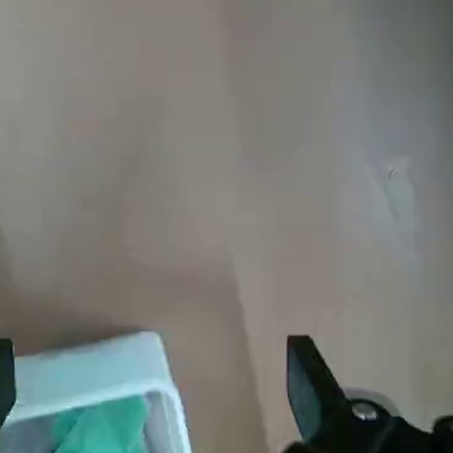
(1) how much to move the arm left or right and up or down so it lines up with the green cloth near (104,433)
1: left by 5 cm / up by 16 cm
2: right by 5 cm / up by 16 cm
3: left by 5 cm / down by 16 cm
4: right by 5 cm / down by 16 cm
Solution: 3
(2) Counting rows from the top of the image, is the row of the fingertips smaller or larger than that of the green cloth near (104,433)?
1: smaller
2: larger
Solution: 1
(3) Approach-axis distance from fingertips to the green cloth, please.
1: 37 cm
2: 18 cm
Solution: 2
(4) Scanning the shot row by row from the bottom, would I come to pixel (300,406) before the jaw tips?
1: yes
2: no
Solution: 1
